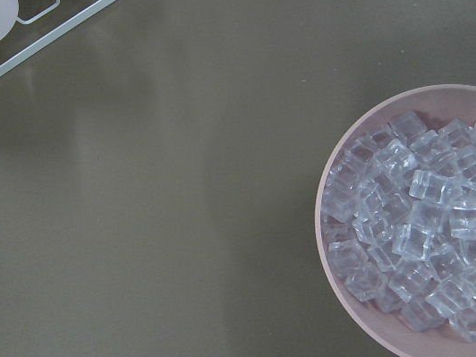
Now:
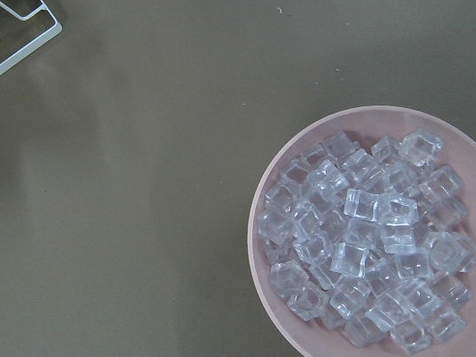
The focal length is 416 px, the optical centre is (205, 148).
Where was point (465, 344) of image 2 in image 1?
out of view
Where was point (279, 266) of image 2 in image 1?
[337, 245]
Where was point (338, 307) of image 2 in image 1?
[398, 289]
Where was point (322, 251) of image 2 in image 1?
[383, 233]
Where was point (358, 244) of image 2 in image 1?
[422, 227]
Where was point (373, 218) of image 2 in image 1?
[440, 202]
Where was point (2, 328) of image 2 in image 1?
[48, 290]
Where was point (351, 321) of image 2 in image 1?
[409, 305]
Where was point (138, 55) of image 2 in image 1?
[197, 24]
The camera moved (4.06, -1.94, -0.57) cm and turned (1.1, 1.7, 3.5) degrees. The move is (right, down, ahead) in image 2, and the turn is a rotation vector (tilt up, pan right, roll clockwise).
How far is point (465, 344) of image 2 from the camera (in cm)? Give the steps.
Match in image 1: out of view, so can't triangulate
Depth by eye ≈ 30.8 cm
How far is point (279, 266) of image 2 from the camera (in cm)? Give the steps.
Match in image 1: (337, 245)
Lens distortion: small
Without the rotation = (337, 245) rotated by (-1.1, -1.7, -3.5) degrees = (330, 245)
Shift in x = 330 − 279 = 51 px
Pixels from centre = 330 − 205 = 125 px
Depth = (focal length × move right − pixels from centre × move ahead) / shift = (416 × 4.06 − 125 × (-0.57)) / 51 = (1688.96 − (-71.25)) / 51 = 1760.21 / 51 = 34.5 cm
